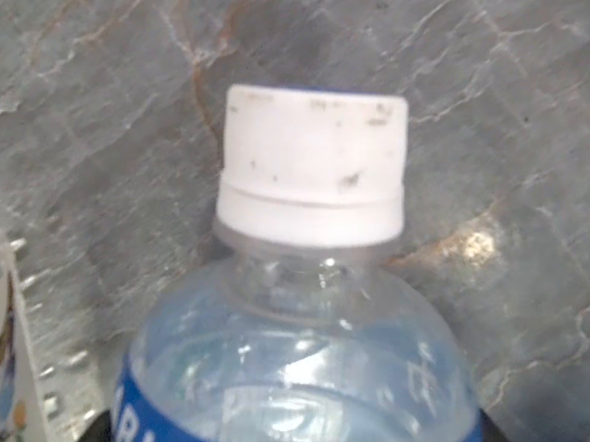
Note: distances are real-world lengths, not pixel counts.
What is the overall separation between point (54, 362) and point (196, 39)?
0.085 meters

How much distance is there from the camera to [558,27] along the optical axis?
11.1cm

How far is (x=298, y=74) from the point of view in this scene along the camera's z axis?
11.4 centimetres

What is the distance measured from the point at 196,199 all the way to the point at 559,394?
10.2cm

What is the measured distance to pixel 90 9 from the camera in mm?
110

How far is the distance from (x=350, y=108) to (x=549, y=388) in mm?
100

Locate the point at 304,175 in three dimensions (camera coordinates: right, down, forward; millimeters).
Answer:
(1, -7, 73)

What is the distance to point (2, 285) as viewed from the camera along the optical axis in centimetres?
10.5

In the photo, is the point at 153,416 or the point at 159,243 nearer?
the point at 153,416

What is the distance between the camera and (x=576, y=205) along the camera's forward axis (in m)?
0.122

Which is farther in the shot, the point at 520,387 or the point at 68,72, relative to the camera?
the point at 520,387

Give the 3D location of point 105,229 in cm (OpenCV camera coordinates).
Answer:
(-4.7, 0.1, 12.4)

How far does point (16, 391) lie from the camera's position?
107mm

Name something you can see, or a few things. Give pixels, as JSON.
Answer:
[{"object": "blue bottle", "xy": [301, 401]}]

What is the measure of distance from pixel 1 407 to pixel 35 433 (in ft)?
0.063

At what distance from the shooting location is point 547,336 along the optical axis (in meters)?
0.131

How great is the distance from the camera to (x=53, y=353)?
132 millimetres

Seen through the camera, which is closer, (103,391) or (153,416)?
(153,416)
